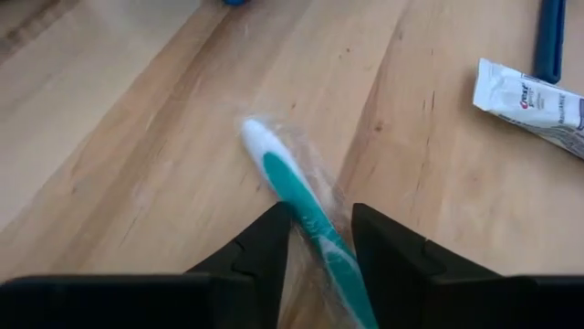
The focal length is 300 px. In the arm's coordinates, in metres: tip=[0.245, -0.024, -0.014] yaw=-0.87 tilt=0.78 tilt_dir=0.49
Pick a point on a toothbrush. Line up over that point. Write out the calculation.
Toothbrush: pixel (297, 197)
Going straight down, the gripper lands at: (321, 218)
Offset right in the picture ≈ -0.010 m
Offset up in the picture ≈ 0.006 m
Picture right, in the arm's axes = (cos(yaw), sin(yaw)) = (cos(-0.87), sin(-0.87)) = (0.645, -0.764)
Picture up, in the arm's axes = (-sin(yaw), cos(yaw)) = (0.764, 0.645)
Move = offset right · picture right + offset up · picture up = -0.010 · (0.645, -0.764) + 0.006 · (0.764, 0.645) = (-0.002, 0.012) m
Goal = tip + move = (0.245, -0.024) + (-0.002, 0.012) = (0.243, -0.012) m
Length of the move = √((-0.002)² + 0.012²) = 0.012 m
Lined up to begin with (within 0.02 m)? 0.012 < 0.02, so yes
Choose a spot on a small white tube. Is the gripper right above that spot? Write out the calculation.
Small white tube: pixel (532, 97)
Going straight down, the gripper lands at: (321, 218)
Offset right in the picture ≈ 0.101 m
Offset up in the picture ≈ 0.058 m
Picture right, in the arm's axes = (cos(yaw), sin(yaw)) = (cos(-0.87), sin(-0.87)) = (0.645, -0.764)
Picture up, in the arm's axes = (-sin(yaw), cos(yaw)) = (0.764, 0.645)
Move = offset right · picture right + offset up · picture up = 0.101 · (0.645, -0.764) + 0.058 · (0.764, 0.645) = (0.109, -0.040) m
Goal = tip + move = (0.245, -0.024) + (0.109, -0.040) = (0.354, -0.064) m
Length of the move = √(0.109² + (-0.040)²) = 0.116 m
Lined up (within 0.02 m)? 0.116 ≥ 0.02, so no
